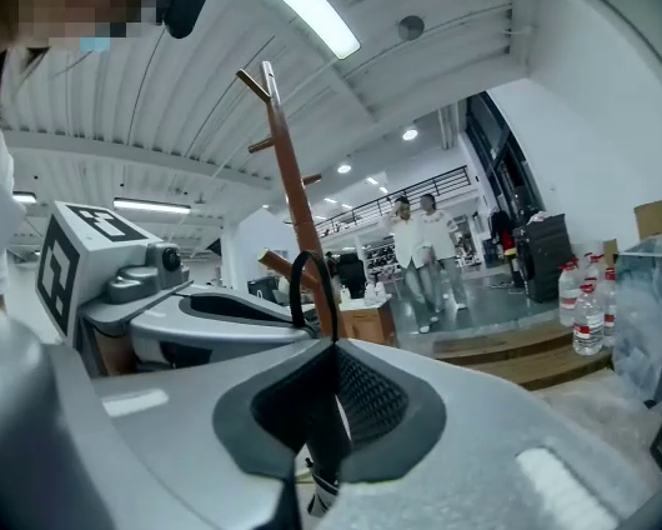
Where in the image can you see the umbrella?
(317, 484)

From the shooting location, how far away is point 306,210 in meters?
0.26

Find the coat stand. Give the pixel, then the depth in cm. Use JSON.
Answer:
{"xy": [290, 196], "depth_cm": 26.0}

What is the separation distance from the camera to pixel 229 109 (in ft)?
4.36

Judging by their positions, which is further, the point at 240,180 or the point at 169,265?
the point at 240,180

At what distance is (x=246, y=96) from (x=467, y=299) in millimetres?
3611

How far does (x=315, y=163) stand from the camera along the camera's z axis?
7.728 feet

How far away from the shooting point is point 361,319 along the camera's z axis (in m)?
1.77

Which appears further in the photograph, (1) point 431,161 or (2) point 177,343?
(1) point 431,161

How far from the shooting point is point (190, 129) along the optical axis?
1.39 metres

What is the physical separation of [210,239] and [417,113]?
16.687 ft

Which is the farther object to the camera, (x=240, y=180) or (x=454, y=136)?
(x=454, y=136)

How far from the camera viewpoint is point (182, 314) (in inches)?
3.73

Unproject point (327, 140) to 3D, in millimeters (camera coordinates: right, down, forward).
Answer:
(-46, -1561, 2096)

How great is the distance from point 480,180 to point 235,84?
19.715 feet

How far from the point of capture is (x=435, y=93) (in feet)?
4.43

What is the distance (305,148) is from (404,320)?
2615mm

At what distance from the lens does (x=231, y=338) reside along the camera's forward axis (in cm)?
9.0

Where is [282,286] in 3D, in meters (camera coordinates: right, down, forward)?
(-0.842, 0.388, 3.272)
